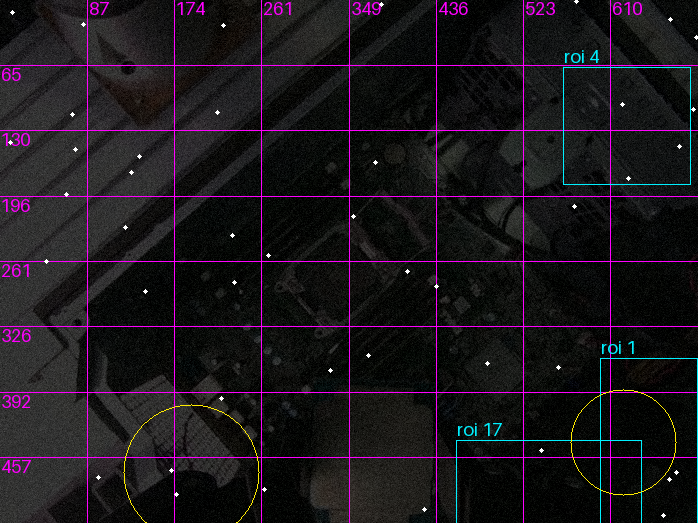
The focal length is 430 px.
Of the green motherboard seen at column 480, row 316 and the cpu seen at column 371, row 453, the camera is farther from the green motherboard.
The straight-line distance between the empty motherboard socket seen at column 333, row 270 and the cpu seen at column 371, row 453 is 25.4cm.
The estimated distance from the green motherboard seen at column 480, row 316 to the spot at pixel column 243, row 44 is 35.0cm.
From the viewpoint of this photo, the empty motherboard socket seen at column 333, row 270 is 39.6cm away.
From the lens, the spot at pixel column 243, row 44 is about 42.6cm away.
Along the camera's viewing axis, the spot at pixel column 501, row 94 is 36.5cm out.
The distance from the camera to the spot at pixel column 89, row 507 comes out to 40.2cm.
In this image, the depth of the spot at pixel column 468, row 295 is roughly 39.9cm.
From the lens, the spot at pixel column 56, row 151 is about 42.3cm away.
